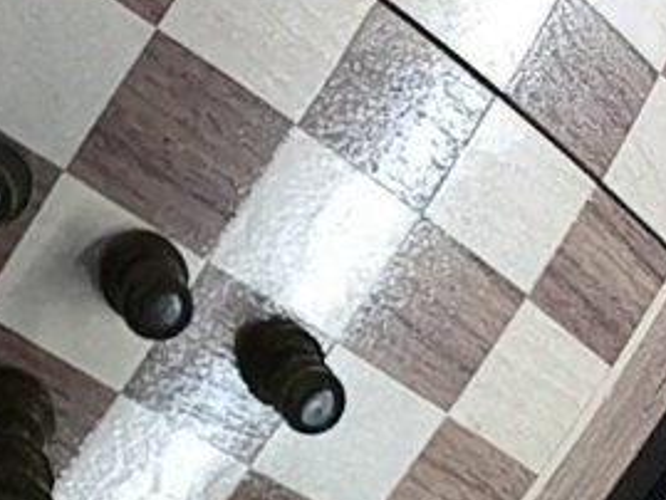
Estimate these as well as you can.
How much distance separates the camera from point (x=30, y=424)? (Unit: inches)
About 5.3 in.
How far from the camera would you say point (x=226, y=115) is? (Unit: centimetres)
About 14.9 cm.
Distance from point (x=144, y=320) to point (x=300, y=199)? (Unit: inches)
About 1.7 in.
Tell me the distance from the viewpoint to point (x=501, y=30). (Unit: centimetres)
About 16.4 cm.
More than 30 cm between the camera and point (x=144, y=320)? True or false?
False.
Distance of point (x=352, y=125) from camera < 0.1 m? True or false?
False.
